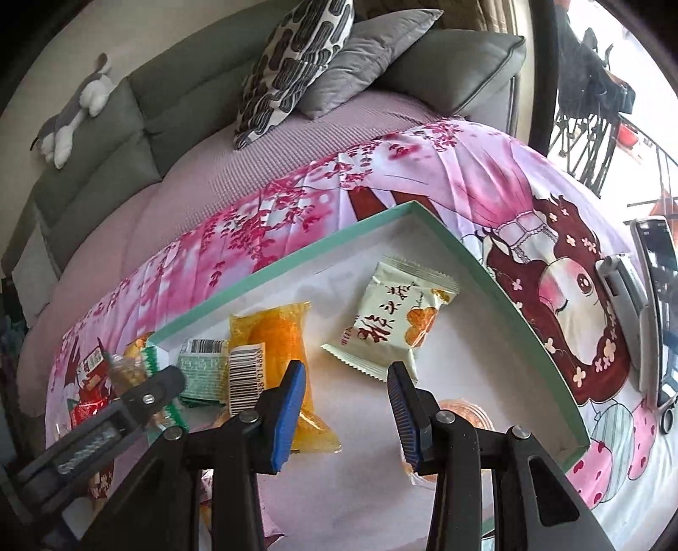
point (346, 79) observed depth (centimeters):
38
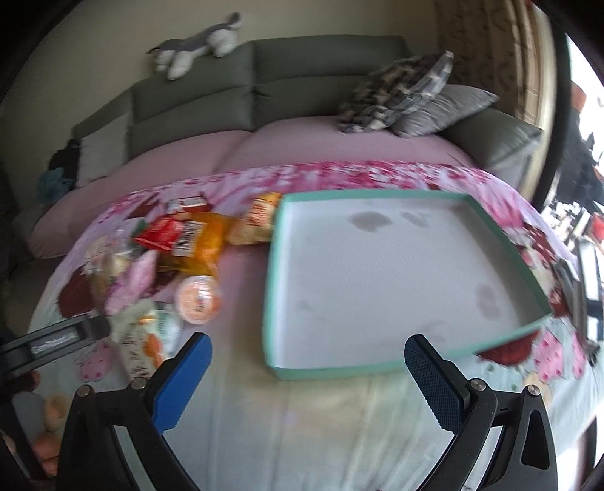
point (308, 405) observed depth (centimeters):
15
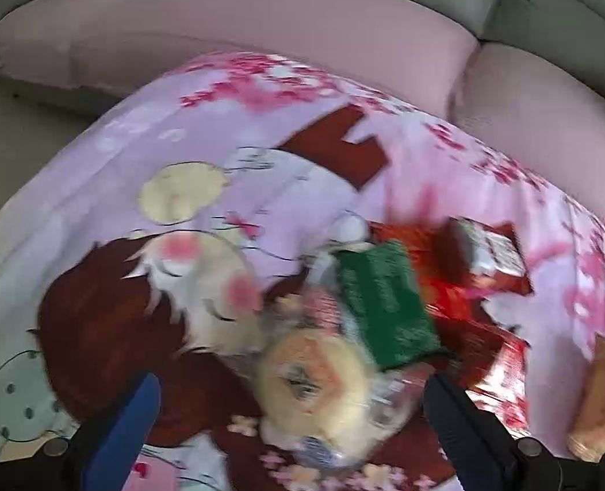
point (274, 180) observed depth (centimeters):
26
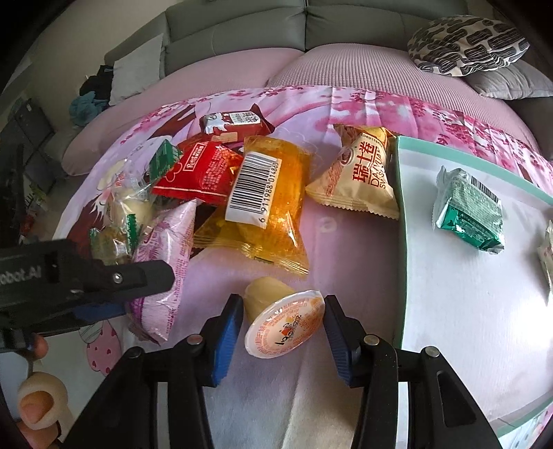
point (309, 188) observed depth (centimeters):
15
